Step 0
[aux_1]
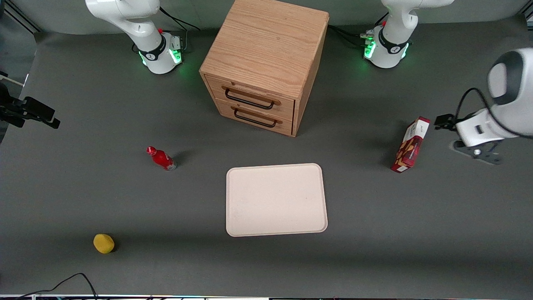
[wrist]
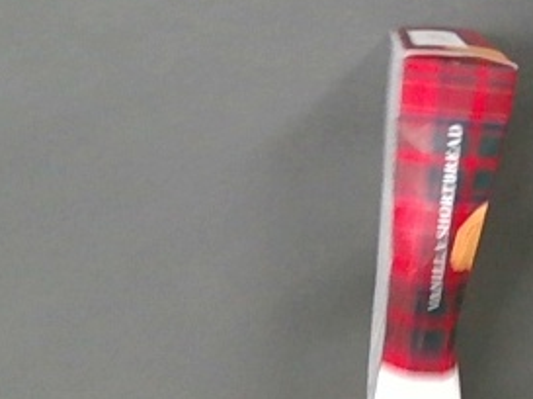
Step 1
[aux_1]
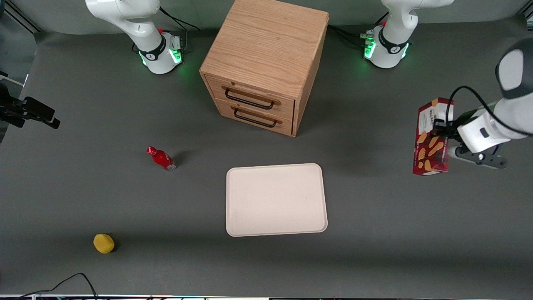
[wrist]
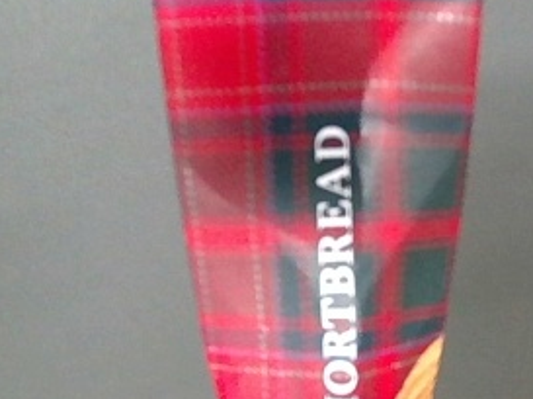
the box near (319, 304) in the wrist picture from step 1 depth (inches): 4
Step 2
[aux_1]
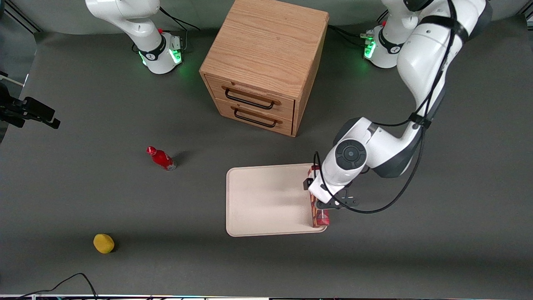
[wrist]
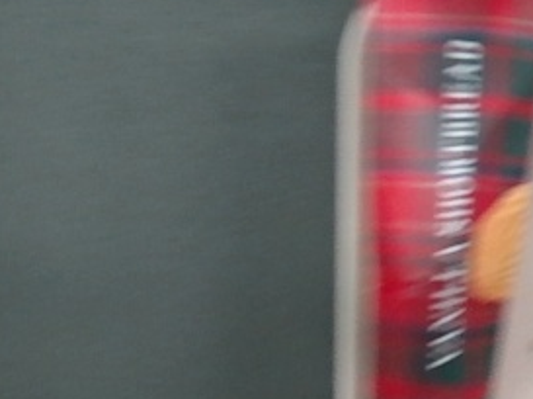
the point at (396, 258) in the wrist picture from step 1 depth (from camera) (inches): 4
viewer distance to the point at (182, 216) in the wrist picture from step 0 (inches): 15
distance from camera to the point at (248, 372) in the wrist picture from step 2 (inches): 11
